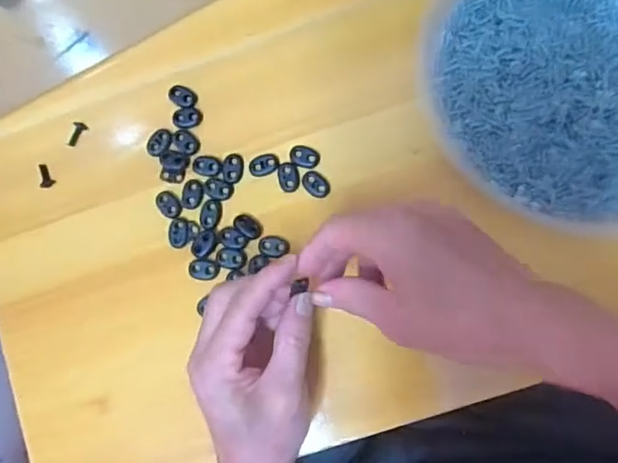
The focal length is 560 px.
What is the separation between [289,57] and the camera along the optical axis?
0.430m

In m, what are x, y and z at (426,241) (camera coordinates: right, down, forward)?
(0.061, 0.005, 0.290)

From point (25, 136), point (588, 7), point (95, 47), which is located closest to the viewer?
point (588, 7)

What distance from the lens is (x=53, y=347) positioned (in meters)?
0.425

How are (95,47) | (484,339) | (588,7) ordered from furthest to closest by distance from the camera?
1. (95,47)
2. (588,7)
3. (484,339)

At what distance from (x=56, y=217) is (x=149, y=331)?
11.4cm

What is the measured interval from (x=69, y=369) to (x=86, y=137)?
0.178 metres

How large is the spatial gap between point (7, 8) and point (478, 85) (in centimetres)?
37.2

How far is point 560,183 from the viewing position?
37.3cm

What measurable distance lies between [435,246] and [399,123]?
14.5 cm

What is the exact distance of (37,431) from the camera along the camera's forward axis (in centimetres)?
41.0

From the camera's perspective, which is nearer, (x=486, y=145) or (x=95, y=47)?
(x=486, y=145)

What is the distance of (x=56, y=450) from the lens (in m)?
0.408

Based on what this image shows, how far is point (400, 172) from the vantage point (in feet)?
1.311

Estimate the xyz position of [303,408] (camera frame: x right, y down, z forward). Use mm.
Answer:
(-4, 107, 339)

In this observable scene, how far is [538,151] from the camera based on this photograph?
0.373 meters

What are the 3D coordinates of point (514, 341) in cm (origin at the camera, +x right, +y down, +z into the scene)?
(10.5, 5.6, 28.5)

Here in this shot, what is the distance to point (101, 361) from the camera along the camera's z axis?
1.406ft

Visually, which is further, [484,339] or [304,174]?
[304,174]

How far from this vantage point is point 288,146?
16.10 inches

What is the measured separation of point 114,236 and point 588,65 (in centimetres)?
36.6

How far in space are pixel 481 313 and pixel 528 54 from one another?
189 millimetres

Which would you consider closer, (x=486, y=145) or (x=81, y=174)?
(x=486, y=145)
